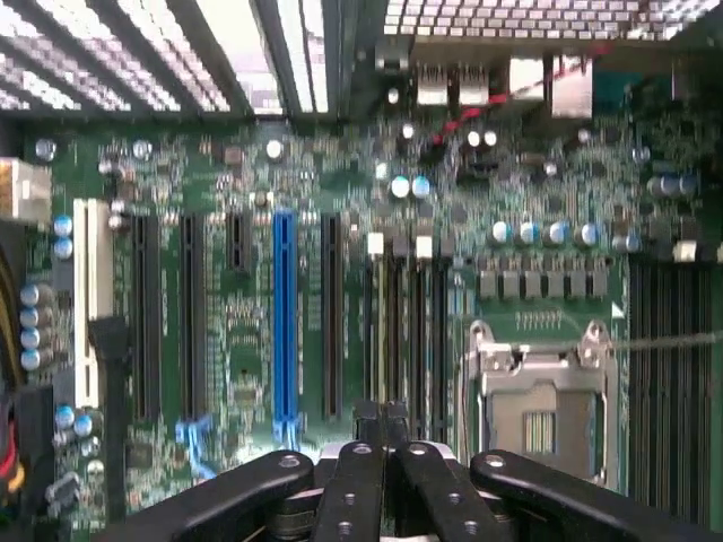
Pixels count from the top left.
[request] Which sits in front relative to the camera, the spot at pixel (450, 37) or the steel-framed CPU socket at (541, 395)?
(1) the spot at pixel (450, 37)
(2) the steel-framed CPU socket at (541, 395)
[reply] (1)
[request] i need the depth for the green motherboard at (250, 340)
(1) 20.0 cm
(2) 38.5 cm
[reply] (1)
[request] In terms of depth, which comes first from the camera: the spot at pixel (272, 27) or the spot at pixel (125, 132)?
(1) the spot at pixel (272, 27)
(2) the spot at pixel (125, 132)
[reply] (1)
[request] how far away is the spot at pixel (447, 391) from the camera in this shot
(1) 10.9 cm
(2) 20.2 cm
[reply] (2)
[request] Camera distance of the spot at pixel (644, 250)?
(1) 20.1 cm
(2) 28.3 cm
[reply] (1)
